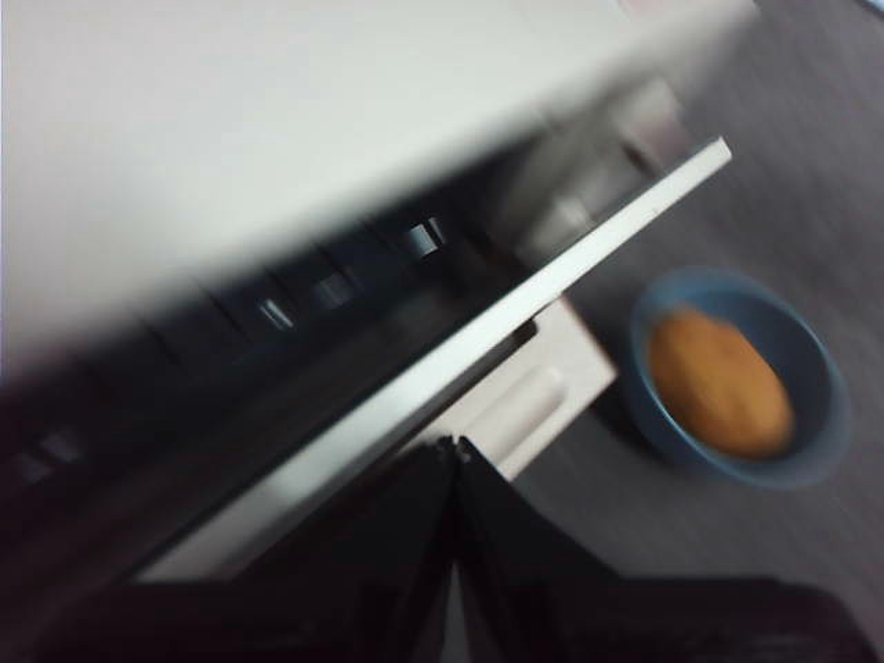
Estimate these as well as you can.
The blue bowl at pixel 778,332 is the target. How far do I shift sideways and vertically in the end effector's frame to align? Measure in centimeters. 19.2 centimeters right, 6.0 centimeters down
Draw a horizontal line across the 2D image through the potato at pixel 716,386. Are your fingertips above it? no
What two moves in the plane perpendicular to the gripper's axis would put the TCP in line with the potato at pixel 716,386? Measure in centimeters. 14.1 centimeters right, 7.5 centimeters down
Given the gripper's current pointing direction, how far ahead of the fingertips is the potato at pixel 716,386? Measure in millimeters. 203 millimeters
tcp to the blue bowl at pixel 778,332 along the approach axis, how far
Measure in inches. 9.6 inches
